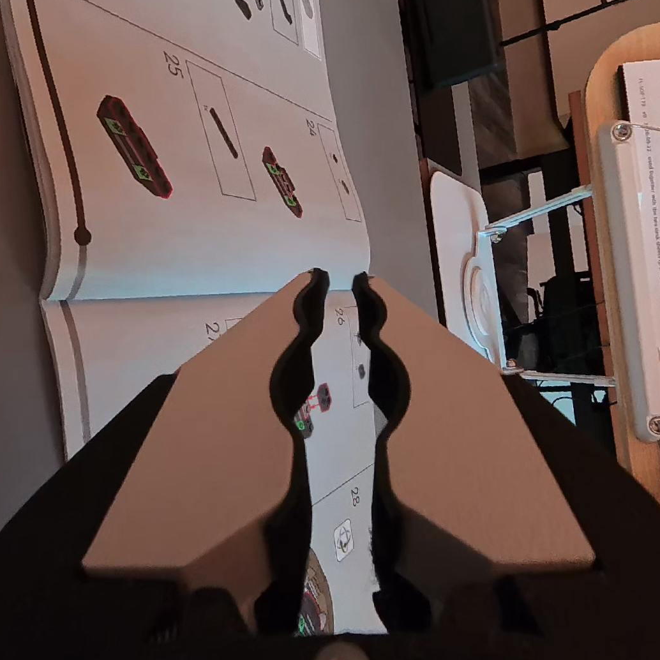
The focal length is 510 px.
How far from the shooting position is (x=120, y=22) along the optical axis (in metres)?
0.17

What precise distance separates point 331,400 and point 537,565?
194 mm

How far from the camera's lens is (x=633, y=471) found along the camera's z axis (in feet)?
1.10

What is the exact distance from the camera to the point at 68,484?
7.7 centimetres

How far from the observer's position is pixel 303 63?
0.27 meters

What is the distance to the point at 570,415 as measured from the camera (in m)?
1.71

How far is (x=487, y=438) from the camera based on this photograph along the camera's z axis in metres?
0.08

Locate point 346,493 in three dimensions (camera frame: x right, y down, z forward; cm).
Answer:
(0.9, 8.2, 26.2)

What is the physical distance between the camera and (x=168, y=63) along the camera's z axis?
187 millimetres

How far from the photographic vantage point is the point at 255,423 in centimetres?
8.6

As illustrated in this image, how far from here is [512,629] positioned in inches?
2.42

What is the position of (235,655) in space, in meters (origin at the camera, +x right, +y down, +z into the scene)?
(-0.009, 0.033, 0.053)

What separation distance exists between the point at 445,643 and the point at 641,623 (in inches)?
0.93

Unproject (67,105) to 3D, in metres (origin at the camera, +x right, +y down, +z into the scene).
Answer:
(-0.074, -0.065, 0.149)
